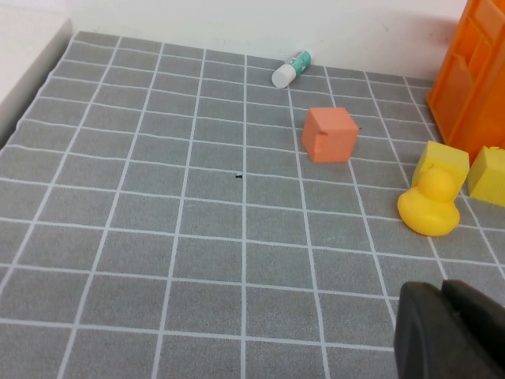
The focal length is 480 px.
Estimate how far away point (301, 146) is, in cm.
46.1
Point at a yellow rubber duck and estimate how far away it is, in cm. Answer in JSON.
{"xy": [431, 206], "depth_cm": 38.0}
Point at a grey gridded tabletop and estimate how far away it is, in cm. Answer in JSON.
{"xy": [158, 236], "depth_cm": 35.0}
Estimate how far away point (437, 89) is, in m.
0.53
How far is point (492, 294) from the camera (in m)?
0.35
